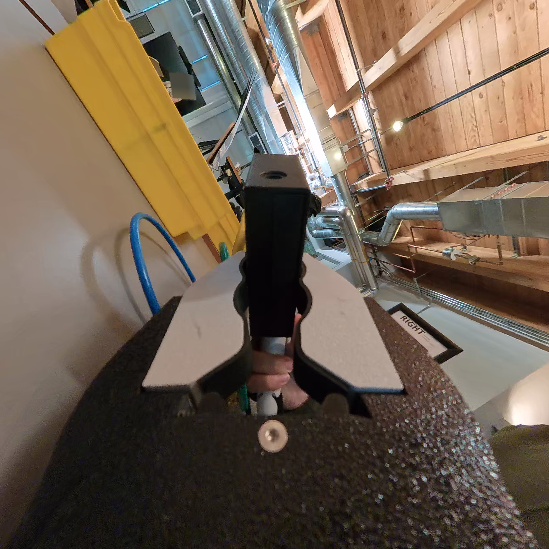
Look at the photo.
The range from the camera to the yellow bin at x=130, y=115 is 0.3 m.
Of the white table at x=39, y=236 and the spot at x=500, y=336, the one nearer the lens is the white table at x=39, y=236.
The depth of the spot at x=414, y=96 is 2.8 m.
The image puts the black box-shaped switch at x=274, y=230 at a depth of 0.1 m.
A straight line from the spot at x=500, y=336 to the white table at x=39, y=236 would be 3.8 m long.
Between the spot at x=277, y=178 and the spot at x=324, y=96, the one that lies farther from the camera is the spot at x=324, y=96.
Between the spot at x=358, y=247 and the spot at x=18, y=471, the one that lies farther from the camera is the spot at x=358, y=247.
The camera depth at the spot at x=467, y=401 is 2.3 m.
